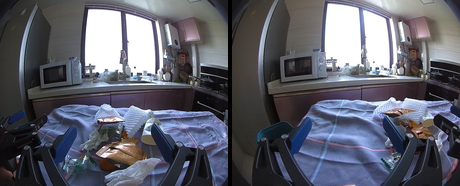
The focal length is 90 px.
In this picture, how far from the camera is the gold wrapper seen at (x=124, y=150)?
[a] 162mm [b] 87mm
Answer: a
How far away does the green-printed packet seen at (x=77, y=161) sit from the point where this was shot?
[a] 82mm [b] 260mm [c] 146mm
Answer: c
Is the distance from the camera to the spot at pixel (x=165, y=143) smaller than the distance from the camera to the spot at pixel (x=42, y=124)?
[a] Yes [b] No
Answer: a
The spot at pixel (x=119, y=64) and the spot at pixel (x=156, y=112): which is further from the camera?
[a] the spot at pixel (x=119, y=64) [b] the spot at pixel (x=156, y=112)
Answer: a
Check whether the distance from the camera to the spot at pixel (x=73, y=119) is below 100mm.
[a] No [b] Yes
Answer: a
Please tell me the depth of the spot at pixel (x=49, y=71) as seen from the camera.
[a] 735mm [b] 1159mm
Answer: a
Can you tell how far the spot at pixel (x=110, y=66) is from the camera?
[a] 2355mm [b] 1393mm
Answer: b
